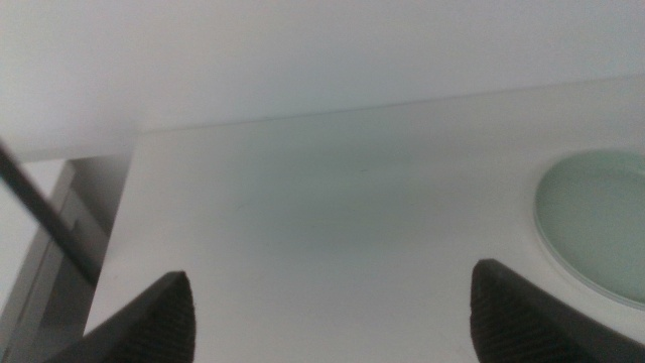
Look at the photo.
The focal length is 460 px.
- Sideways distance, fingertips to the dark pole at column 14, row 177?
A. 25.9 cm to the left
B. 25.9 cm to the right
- A.
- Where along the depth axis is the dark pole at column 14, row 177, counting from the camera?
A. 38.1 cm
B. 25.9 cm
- A.
